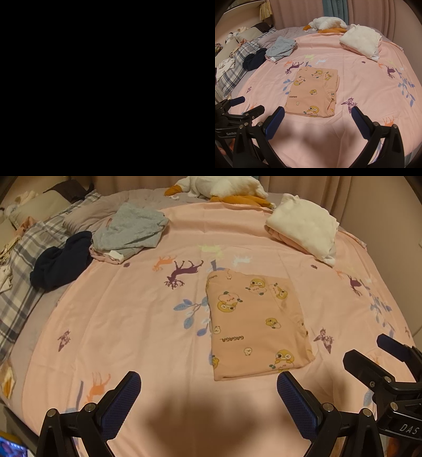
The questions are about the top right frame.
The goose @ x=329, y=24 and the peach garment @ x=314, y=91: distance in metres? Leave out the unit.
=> 0.706
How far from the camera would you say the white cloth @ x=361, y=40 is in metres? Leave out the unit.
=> 0.399
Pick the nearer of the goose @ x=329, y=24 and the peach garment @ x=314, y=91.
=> peach garment
